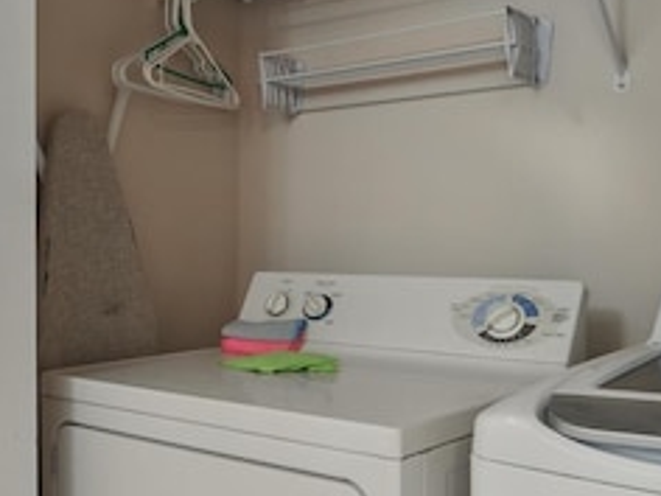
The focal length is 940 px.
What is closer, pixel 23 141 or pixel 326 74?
pixel 23 141

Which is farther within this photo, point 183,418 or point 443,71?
point 443,71

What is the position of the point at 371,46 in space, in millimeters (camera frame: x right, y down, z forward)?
(75, -430, 2086)

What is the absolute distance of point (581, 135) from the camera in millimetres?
1875

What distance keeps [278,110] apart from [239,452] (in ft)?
3.55

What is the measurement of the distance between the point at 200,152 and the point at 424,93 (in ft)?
1.68

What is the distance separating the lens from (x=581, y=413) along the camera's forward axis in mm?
1170

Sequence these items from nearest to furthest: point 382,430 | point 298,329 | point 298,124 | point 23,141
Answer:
1. point 382,430
2. point 23,141
3. point 298,329
4. point 298,124

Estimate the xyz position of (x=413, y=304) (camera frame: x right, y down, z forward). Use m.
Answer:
(0.14, 0.10, 1.82)

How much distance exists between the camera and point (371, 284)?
1880 millimetres

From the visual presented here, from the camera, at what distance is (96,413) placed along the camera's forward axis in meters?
1.48

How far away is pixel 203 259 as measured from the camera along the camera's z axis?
218 cm

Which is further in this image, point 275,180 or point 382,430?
point 275,180

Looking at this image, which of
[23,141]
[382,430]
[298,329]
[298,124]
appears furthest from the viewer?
[298,124]

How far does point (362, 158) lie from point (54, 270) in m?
0.74

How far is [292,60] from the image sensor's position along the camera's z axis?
7.15 feet

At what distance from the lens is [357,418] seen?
1.22 meters

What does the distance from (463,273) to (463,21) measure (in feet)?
1.63

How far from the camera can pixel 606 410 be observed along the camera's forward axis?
1171 mm

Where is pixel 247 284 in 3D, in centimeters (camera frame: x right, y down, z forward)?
(-20, 9, 229)

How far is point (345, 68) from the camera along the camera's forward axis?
6.87ft

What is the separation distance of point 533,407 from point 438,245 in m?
0.85

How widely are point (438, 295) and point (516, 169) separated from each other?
309 mm
